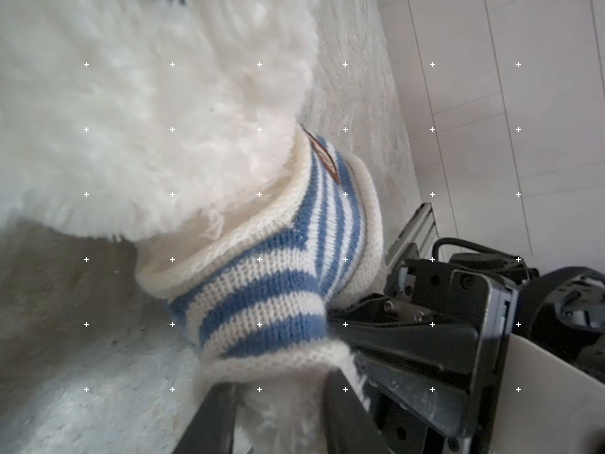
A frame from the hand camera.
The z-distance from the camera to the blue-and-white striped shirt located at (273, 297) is 9 cm.
